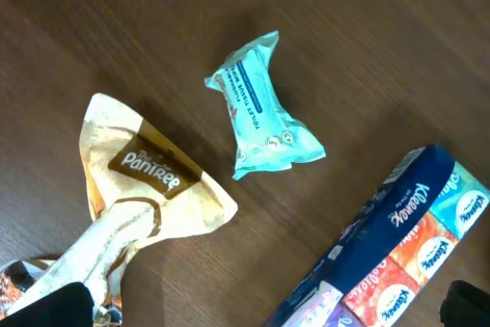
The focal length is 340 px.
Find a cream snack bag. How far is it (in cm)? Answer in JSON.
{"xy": [159, 201], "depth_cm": 27.1}
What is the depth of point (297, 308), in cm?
27.0
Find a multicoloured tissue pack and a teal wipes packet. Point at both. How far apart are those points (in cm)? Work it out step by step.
Multicoloured tissue pack: pixel (353, 296), depth ≈ 26.7 cm
Teal wipes packet: pixel (276, 143), depth ≈ 28.4 cm
Difference in the image plane ≈ 13.7 cm
Depth difference = 28.4 − 26.7 = 1.7 cm
Straight-line distance = √(difference in the image plane² + depth difference²) = √(13.7² + 1.7²) = 13.8 cm
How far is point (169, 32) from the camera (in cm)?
32.9
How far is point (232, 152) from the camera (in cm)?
32.6
